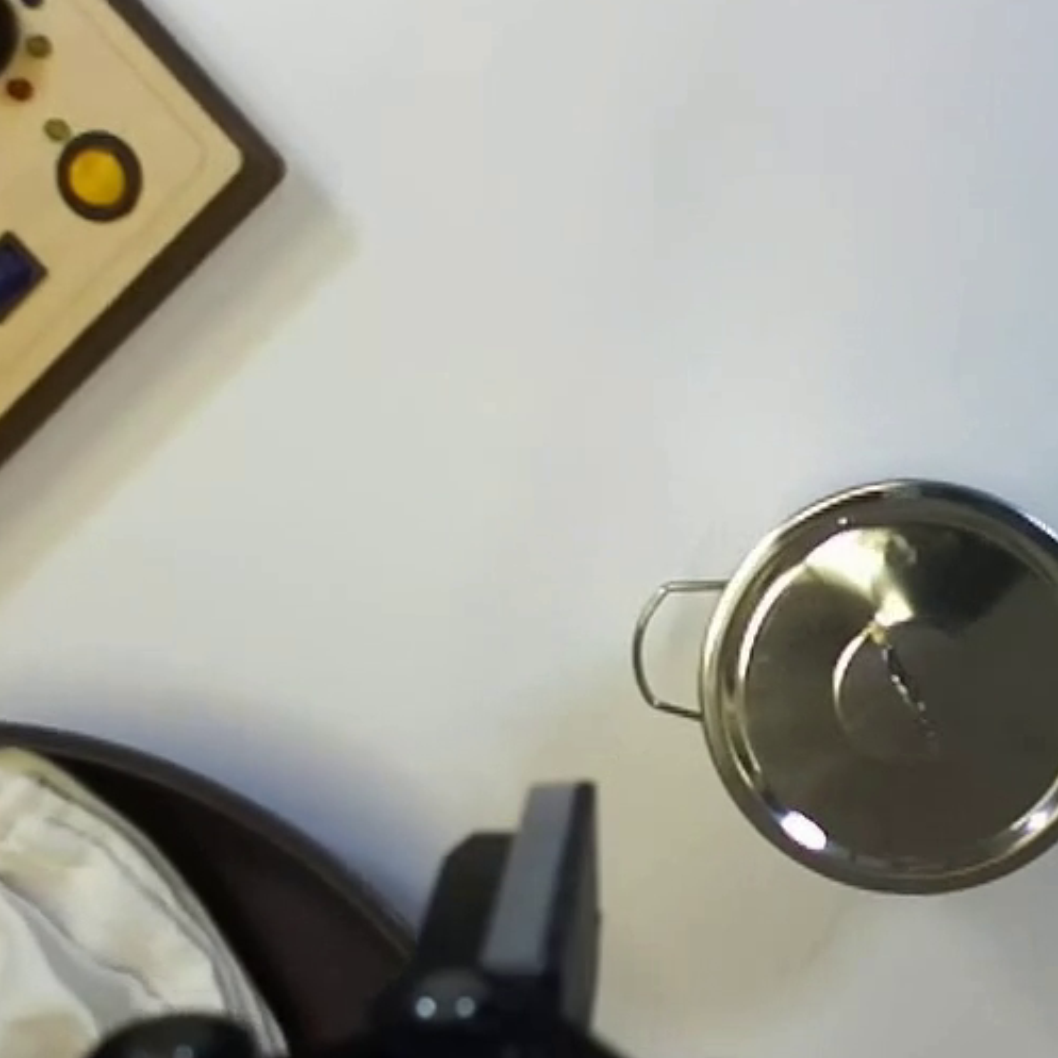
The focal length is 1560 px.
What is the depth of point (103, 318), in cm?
42.3
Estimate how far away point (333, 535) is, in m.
0.45
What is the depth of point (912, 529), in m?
0.36
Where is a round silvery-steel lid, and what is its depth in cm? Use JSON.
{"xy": [916, 675], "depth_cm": 36.2}
